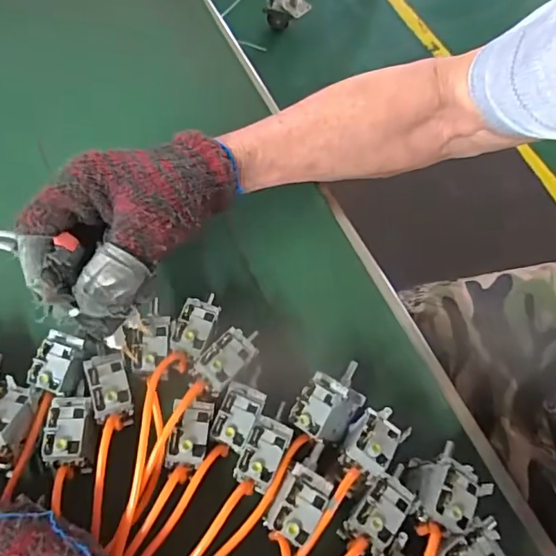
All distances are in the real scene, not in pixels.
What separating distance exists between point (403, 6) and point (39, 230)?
4.914 ft

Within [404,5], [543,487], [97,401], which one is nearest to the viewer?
[97,401]

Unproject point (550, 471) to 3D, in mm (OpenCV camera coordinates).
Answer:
(208, 146, 411)

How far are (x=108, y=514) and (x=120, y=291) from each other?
14.2 centimetres

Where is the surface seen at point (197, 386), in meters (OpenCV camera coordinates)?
(-0.051, 0.067, 0.316)

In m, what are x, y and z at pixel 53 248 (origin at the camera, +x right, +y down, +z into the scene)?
(-0.128, -0.017, 0.273)

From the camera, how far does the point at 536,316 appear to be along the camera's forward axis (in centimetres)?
45.0

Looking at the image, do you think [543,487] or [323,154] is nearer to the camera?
[323,154]

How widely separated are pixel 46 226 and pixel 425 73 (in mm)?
295

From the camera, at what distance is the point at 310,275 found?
1.328 feet

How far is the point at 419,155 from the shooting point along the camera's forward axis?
396 mm

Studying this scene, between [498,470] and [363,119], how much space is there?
0.866ft

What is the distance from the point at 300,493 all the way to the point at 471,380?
22.1 cm

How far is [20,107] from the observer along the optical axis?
50.4 cm

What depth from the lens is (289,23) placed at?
1.352 metres

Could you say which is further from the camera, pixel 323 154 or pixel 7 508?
pixel 323 154

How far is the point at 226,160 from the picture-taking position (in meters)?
0.321

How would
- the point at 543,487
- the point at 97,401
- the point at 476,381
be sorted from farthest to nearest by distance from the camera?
the point at 476,381
the point at 543,487
the point at 97,401

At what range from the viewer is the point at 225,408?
0.318m

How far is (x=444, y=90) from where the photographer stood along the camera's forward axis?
1.211 ft

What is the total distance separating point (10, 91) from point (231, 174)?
1.089ft

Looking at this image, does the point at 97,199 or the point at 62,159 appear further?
the point at 62,159

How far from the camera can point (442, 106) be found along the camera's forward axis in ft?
1.225
